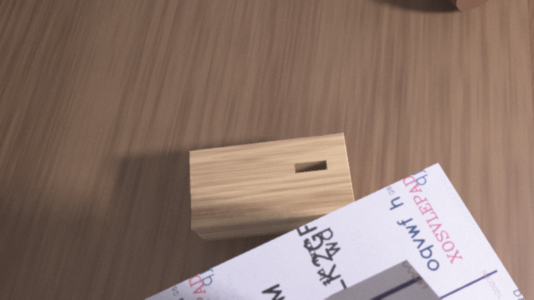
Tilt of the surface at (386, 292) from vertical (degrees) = 46
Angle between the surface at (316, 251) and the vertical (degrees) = 90
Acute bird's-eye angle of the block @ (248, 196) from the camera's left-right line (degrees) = 5
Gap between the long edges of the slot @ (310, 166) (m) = 0.005
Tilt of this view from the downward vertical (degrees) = 22
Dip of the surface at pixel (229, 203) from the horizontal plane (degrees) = 0
